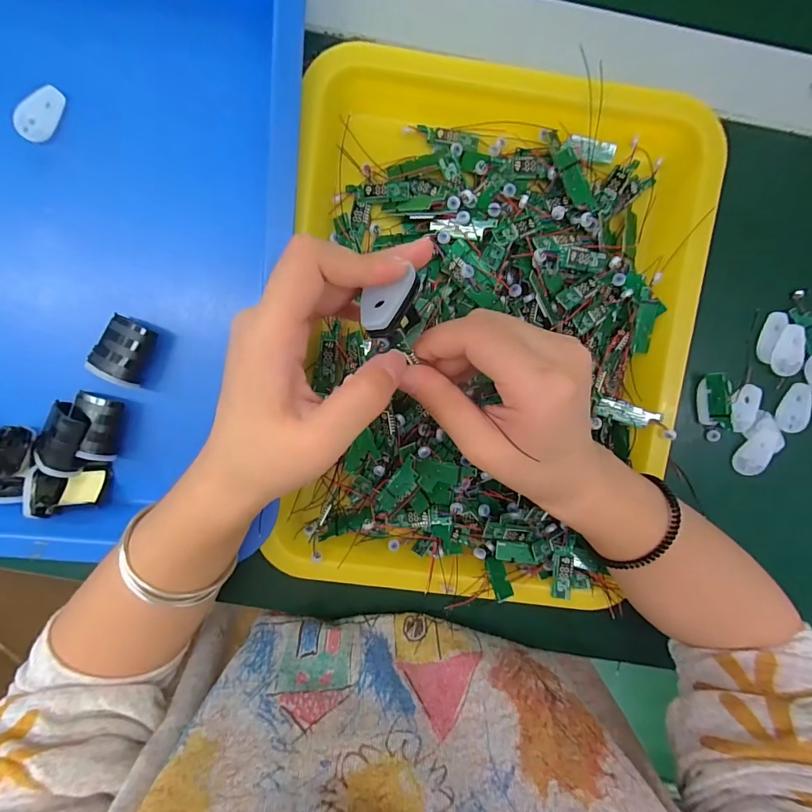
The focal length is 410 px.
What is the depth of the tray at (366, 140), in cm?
27.0
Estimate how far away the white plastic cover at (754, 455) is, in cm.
29.8
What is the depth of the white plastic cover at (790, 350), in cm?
28.9
